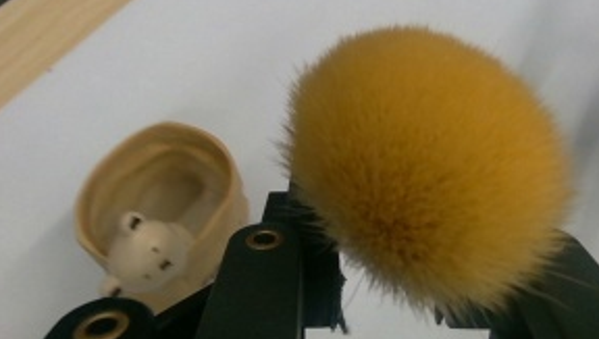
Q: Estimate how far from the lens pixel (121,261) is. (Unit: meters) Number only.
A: 0.180
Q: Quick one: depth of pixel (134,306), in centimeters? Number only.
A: 6.9
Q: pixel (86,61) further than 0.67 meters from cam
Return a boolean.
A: false
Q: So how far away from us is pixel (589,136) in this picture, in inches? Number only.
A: 12.8
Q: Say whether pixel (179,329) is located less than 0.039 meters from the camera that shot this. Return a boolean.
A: false
